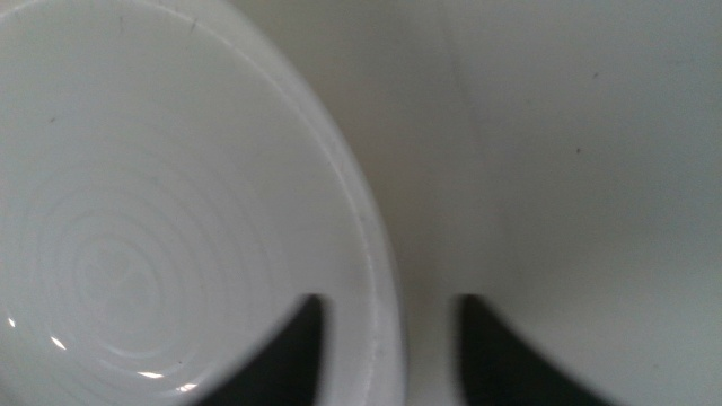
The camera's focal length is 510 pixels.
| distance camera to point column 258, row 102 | 0.12m |
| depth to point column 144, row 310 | 0.15m |
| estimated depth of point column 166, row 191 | 0.14m |
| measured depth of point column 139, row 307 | 0.15m |
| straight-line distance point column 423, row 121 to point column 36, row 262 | 0.12m |
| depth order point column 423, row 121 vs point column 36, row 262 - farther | Point column 36, row 262 |
